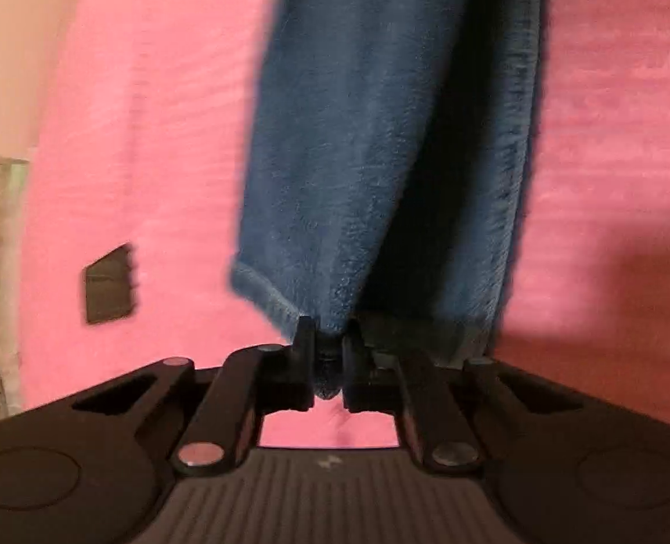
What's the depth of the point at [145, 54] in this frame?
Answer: 422 mm
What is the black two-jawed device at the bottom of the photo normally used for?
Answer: It is normally used for grasping and holding objects.
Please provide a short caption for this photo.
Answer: Gripper holding denim above a pink surface
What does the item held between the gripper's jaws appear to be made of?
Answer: It appears to be made of blue denim fabric.
